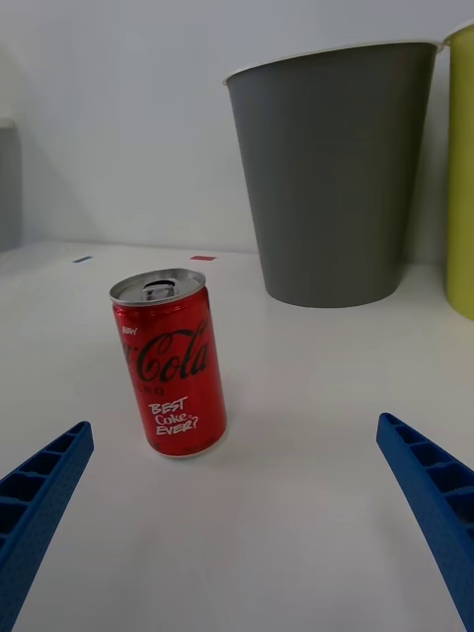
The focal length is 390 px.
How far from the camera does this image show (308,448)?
226 mm

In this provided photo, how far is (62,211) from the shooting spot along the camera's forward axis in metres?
0.859

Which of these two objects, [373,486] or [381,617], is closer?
[381,617]

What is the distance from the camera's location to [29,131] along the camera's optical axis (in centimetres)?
81.2

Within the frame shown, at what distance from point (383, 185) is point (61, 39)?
657 mm

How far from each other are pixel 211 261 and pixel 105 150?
1.049 feet

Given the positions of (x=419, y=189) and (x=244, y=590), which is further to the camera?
(x=419, y=189)

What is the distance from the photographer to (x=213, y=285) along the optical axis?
20.19 inches

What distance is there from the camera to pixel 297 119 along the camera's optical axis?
0.325 metres

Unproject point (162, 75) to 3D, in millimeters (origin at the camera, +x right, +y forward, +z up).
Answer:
(-109, 596, 378)

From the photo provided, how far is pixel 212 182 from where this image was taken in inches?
24.67

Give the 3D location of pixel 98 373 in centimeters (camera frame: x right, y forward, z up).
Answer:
(-11.5, 33.2, -4.7)

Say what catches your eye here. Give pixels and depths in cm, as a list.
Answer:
- can [171,362]: 20.0 cm

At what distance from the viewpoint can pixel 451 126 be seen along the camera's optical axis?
0.319 meters

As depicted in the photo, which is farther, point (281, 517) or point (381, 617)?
point (281, 517)

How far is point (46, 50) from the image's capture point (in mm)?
701

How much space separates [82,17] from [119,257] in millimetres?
395

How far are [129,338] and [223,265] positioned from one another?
0.410 metres
